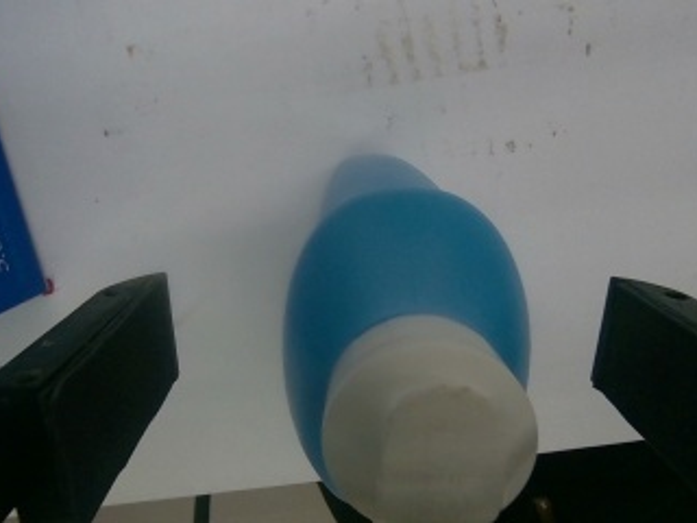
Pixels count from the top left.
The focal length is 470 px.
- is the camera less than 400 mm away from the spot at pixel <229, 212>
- yes
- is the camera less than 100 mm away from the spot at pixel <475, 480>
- yes
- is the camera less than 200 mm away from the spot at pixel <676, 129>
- no
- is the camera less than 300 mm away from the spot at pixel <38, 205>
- yes
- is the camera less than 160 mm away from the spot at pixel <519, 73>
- no
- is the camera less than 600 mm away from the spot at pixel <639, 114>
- yes
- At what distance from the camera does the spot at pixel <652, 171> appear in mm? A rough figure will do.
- 262 mm
